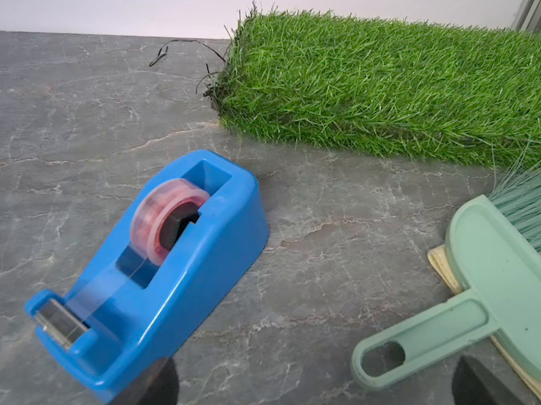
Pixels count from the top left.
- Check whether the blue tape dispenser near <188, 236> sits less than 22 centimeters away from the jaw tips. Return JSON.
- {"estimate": true}
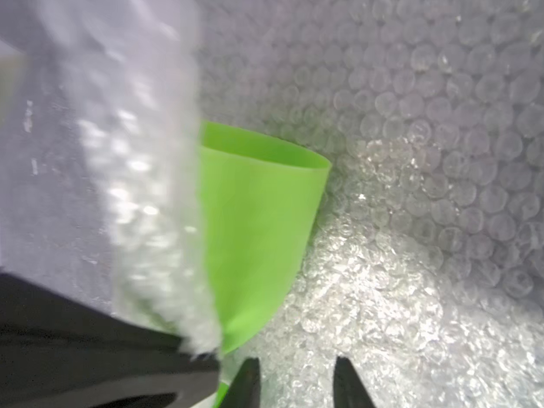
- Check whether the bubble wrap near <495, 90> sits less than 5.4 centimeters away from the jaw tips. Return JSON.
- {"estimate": false}
